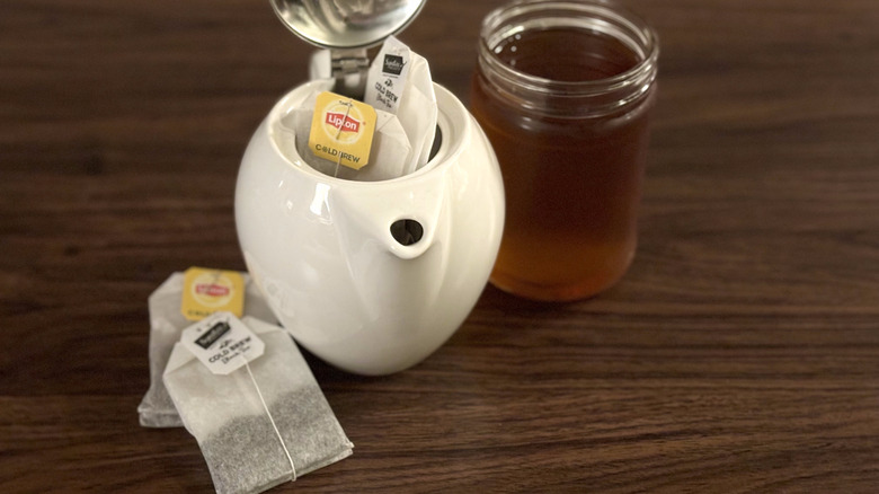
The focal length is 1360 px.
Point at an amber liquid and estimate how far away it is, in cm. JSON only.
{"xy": [566, 170], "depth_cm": 62.5}
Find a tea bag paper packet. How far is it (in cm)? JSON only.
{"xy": [171, 335], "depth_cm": 63.3}
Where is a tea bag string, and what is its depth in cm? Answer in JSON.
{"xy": [271, 420], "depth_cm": 59.0}
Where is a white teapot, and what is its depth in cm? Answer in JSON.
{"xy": [372, 243], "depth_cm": 54.5}
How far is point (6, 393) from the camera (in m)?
0.609
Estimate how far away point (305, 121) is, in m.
0.591
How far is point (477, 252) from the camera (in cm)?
58.1
